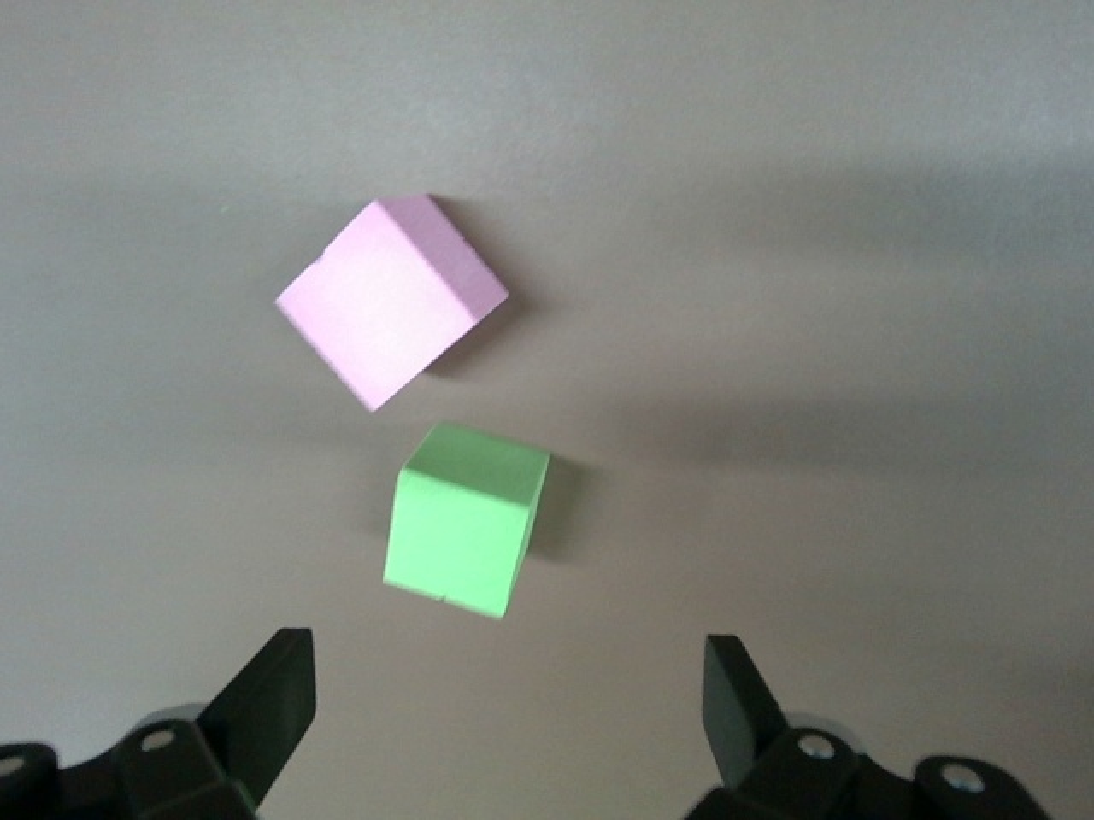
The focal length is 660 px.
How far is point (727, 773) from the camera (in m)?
0.13
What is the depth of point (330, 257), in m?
0.26
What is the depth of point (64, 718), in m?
0.47
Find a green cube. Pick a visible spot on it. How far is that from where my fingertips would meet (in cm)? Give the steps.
Where the fingertips would meet: pixel (510, 667), depth ≈ 16.4 cm
Green cube: pixel (462, 516), depth ≈ 28.9 cm
Ahead = object depth − fingertip depth = 28.9 − 16.4 = 12.5 cm
Right of the fingertips ≈ -2.9 cm
Down from the fingertips ≈ -1.9 cm
Total distance = √(ahead² + right² + down²) = √(12.5² + (-2.9)² + (-1.9)²) = 13.0 cm
